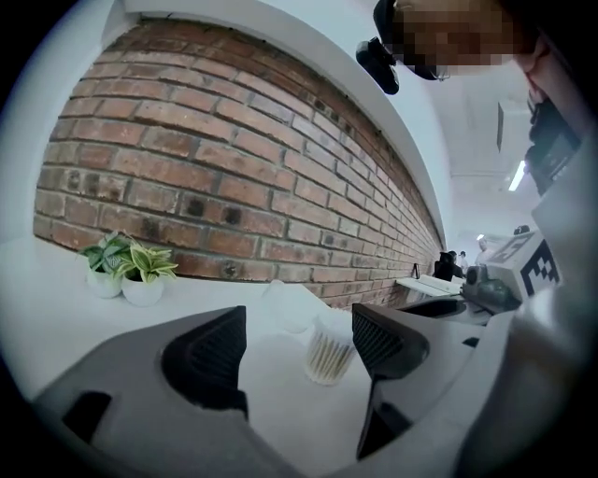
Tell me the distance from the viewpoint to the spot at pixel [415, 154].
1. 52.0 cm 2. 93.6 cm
1. 52.0 cm
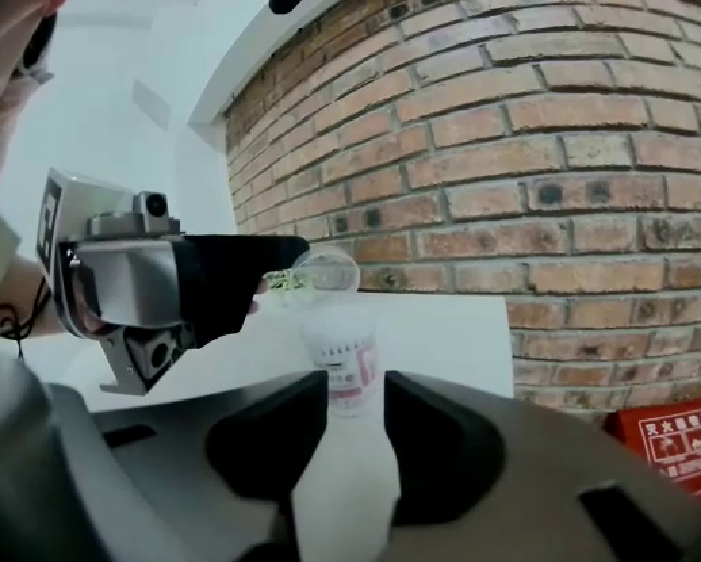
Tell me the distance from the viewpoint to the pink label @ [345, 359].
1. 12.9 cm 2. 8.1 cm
1. 12.9 cm
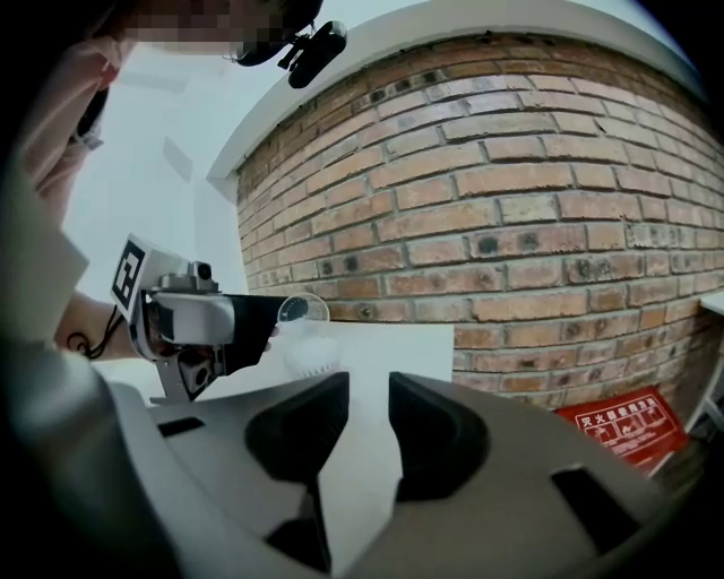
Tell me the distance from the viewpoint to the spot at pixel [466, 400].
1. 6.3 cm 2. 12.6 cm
1. 6.3 cm
